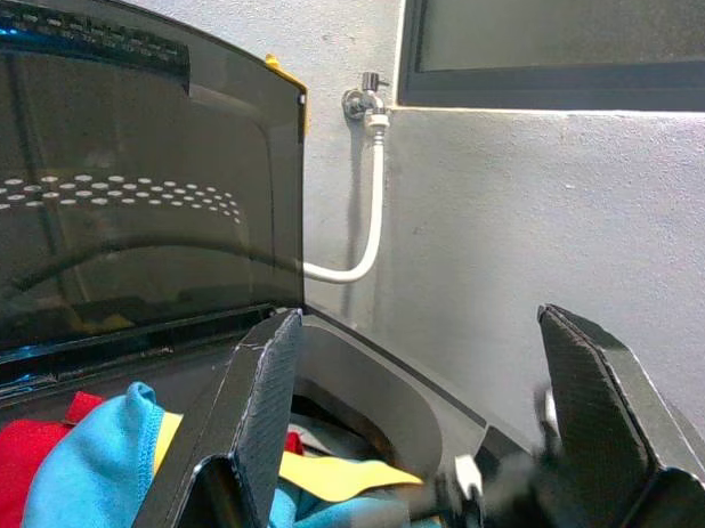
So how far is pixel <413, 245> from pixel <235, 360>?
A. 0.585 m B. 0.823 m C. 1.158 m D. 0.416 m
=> B
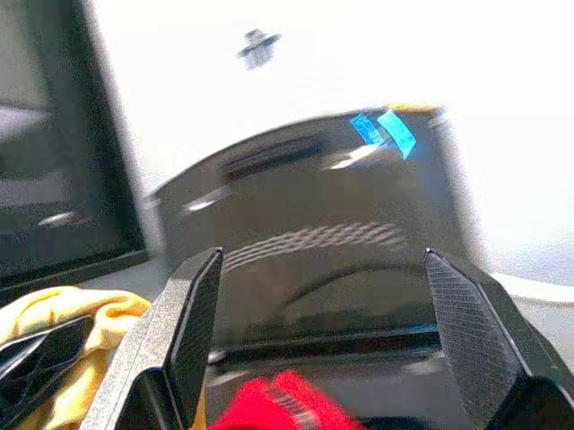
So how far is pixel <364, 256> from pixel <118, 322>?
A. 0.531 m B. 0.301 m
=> B
